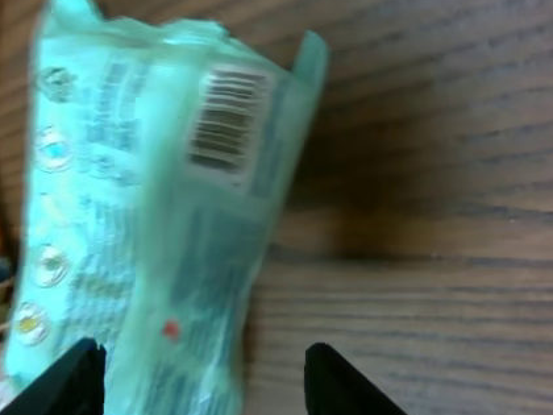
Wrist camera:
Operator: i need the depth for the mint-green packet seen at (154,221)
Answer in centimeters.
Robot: 10.8 centimeters
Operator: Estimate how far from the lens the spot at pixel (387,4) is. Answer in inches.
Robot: 4.2 inches
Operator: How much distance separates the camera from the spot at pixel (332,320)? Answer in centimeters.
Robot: 12.8 centimeters
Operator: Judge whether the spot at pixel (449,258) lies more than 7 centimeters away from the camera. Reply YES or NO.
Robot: YES
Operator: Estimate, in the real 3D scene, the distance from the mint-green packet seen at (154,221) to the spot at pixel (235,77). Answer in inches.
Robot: 1.6 inches
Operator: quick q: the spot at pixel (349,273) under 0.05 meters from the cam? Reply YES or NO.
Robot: NO
